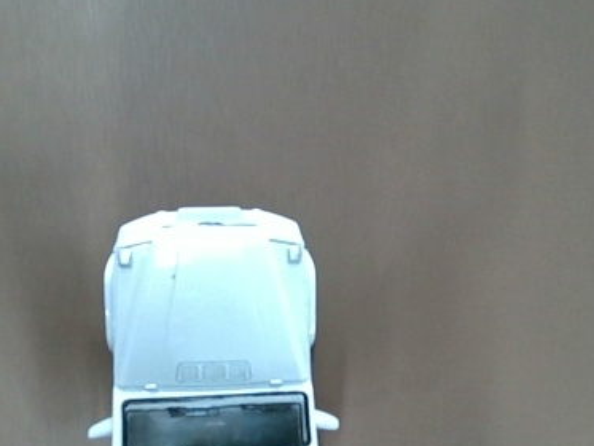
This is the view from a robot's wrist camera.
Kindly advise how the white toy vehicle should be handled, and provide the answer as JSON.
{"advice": "Grasp the body gently by its sides and avoid pulling on the protruding side mirrors."}
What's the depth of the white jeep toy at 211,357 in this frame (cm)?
About 13.1 cm.
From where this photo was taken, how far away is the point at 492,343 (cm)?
Maybe 18.4 cm.
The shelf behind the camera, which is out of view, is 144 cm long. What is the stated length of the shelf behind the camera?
The stated length of the shelf is 144 cm.
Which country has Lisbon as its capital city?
Lisbon is the capital city of Portugal.
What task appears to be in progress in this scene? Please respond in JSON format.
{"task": "The camera appears to be positioned over a white toy vehicle on a brown surface, possibly in preparation for picking it up or moving it.", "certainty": "low"}
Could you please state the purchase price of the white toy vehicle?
The price of the toy vehicle cannot be determined from the photo.
